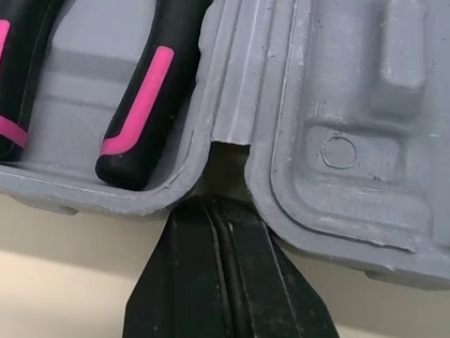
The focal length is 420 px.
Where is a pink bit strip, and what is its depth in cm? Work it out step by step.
Position in the image: (117, 145)
Endpoints: (112, 154), (173, 51)
Size in pixels = sqrt((173 - 112)^2 + (154 - 51)^2) = 120 px
Actual size ≈ 2.7 cm
Depth = focal length * actual size / size in pixels = 420 * 2.7 / 120 = 9.4 cm
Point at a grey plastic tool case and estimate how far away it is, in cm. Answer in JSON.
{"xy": [357, 56], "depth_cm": 10.0}
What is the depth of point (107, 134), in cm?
9.3
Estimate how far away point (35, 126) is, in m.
0.104
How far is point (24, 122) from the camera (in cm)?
10.2
